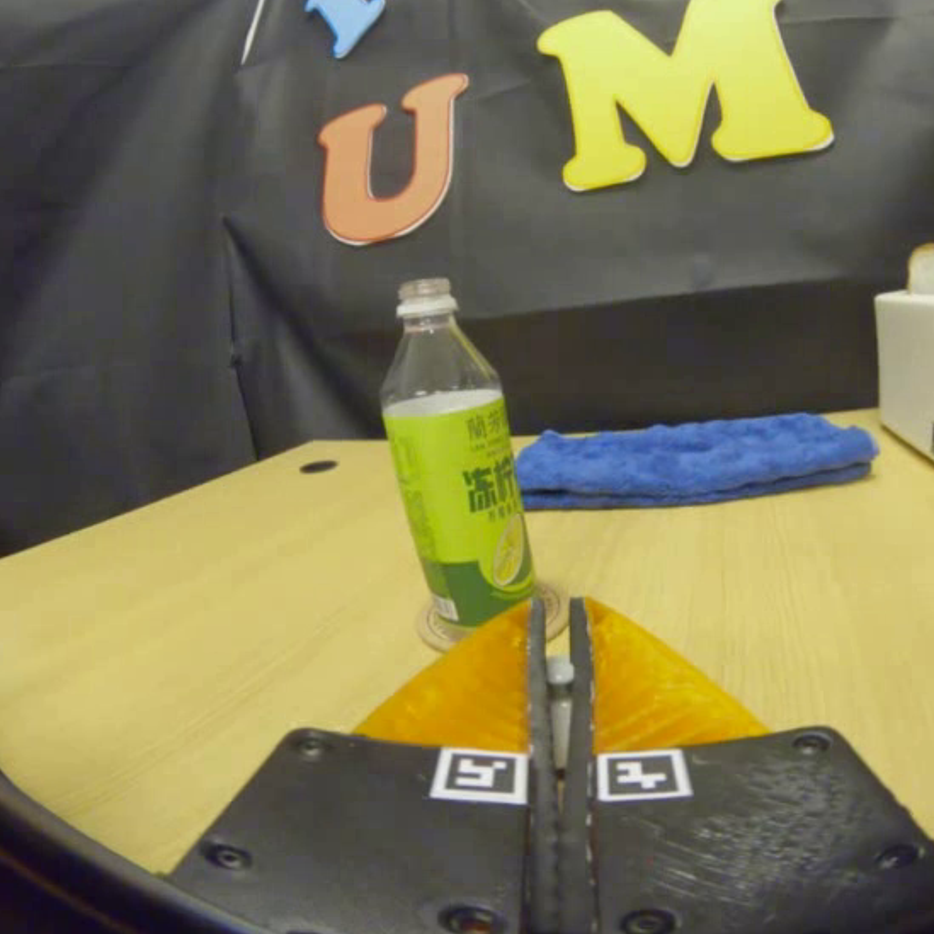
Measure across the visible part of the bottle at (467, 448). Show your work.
Actual span ≈ 5.8 cm
Opposite edges: (396, 466), (510, 438)
Span in pixels = sqrt((510 - 396)^2 + (466 - 438)^2) = 117 px
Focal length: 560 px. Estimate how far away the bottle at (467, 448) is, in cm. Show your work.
Depth = focal length * actual span / span in pixels = 560 * 5.8 / 117 = 27.8 cm
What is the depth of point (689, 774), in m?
0.06
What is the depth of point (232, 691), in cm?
23.3
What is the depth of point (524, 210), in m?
0.77
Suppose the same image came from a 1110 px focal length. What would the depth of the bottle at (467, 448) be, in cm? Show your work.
Depth = focal length * actual span / span in pixels = 1110 * 5.8 / 117 = 55.0 cm
